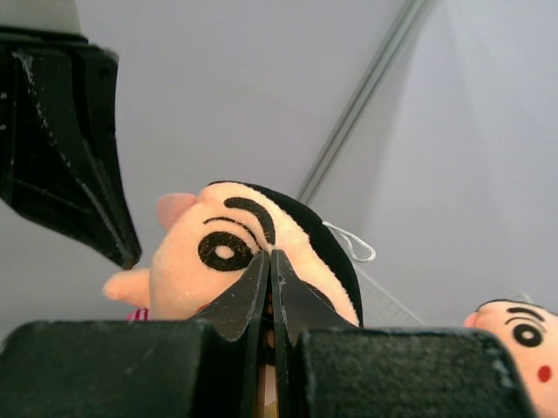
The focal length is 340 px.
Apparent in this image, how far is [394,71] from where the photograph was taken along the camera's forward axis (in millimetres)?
718

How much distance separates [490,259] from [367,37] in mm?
482

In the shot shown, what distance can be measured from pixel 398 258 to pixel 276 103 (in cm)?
38.8

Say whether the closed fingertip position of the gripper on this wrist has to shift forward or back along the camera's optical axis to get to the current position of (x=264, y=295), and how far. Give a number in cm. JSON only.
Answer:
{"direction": "back", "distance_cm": 5.3}

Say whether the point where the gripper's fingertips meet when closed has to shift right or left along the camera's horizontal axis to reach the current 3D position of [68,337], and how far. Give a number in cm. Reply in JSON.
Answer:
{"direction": "left", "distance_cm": 1.7}

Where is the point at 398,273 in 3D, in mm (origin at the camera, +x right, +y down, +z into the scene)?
(236, 121, 674)

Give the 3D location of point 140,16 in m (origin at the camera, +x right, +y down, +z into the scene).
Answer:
(-0.194, -0.275, 0.476)

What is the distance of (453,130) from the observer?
61.7cm

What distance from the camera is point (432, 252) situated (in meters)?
0.63

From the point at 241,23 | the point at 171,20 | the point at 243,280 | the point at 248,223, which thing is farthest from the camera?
the point at 241,23

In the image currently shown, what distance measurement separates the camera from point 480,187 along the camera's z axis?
1.887 feet

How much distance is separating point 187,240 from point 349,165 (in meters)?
0.68

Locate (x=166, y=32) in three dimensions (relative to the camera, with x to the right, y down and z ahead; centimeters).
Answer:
(-16.6, -26.6, 50.2)

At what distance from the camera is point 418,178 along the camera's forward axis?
662mm

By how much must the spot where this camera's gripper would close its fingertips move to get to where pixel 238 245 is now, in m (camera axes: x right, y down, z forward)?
(-0.014, -0.005, 0.003)

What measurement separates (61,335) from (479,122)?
0.68 meters

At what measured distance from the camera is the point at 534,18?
20.72 inches

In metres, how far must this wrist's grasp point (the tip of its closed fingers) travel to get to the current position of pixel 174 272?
0.04

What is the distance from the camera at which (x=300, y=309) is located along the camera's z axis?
0.08 metres

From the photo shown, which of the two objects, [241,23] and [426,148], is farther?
[426,148]

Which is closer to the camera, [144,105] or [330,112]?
[144,105]

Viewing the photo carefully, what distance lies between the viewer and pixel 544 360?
0.29 m

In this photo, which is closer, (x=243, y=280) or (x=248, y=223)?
(x=243, y=280)

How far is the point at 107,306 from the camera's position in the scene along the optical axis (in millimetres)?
758

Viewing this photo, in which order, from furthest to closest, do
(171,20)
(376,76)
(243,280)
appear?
(376,76) > (171,20) > (243,280)

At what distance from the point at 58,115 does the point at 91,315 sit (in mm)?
714
